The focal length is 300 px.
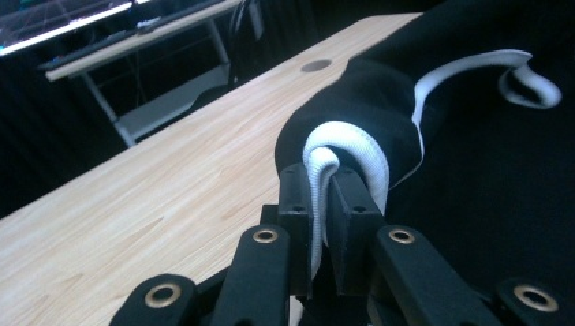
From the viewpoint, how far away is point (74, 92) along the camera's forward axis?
1.651 metres

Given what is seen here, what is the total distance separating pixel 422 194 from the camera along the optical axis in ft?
0.659

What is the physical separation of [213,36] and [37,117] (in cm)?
109.9

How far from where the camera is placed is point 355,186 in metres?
0.088

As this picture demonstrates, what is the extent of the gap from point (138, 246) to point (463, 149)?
26.8cm

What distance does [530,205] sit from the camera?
0.172 meters

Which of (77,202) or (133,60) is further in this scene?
(133,60)

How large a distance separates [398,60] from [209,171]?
8.30 inches

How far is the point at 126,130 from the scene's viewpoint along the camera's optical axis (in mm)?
1647

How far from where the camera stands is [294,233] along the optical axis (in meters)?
0.079

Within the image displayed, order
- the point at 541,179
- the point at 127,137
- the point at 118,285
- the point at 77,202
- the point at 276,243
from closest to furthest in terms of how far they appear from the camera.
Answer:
the point at 276,243, the point at 541,179, the point at 118,285, the point at 77,202, the point at 127,137

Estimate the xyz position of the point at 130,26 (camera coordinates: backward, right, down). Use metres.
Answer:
(-1.568, -0.835, -0.727)

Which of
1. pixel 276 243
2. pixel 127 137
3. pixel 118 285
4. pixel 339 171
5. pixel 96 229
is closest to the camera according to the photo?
pixel 276 243

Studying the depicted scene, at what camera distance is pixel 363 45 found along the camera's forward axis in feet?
1.613

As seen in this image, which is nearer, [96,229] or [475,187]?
[475,187]

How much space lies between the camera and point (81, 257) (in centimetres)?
25.2

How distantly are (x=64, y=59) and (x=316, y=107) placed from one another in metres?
1.494

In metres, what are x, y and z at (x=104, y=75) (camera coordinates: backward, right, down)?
(-1.633, -1.014, -0.485)

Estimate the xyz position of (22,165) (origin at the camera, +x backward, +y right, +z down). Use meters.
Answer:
(-1.621, -1.461, 0.015)

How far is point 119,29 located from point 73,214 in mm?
1578

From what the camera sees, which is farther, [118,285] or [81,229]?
[81,229]

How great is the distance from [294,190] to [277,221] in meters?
0.012

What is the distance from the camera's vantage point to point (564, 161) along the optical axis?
188 millimetres
